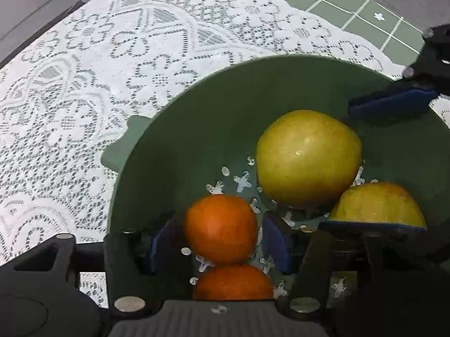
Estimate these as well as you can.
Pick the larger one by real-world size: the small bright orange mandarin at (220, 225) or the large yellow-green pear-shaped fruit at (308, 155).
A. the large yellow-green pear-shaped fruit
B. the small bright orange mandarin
A
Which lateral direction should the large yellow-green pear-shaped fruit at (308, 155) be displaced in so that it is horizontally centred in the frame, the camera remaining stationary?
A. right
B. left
B
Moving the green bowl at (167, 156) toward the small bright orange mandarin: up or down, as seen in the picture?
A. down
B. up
A
